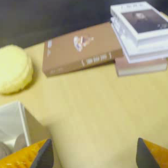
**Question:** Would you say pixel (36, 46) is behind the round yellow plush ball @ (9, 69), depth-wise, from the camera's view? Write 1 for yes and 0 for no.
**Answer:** 1

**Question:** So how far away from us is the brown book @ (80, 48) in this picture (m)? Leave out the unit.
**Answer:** 0.585

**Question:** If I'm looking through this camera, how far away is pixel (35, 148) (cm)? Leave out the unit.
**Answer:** 13.1

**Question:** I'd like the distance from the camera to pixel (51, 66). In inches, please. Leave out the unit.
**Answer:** 22.5

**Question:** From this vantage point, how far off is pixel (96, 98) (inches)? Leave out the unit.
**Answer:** 20.3

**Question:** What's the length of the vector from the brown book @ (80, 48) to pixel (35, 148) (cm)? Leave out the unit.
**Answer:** 49.3

